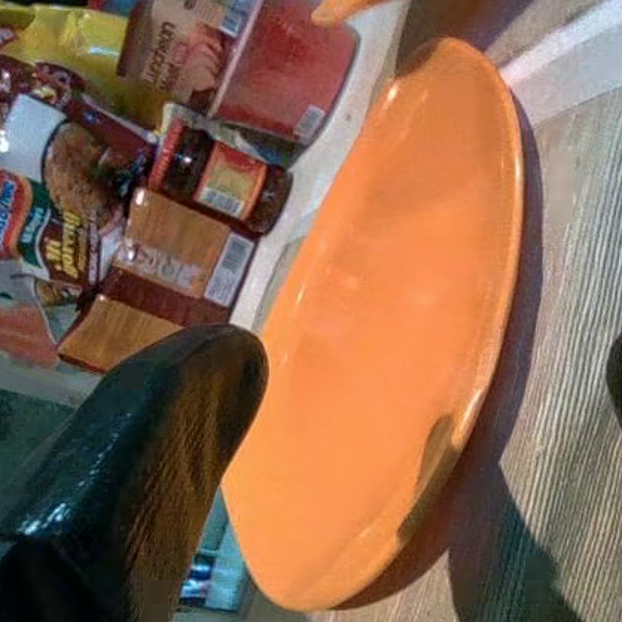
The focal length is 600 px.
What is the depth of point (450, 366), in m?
0.169
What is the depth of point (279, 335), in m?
0.320
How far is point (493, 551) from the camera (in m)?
0.142
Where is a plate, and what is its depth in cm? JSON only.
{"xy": [383, 341], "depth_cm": 22.3}
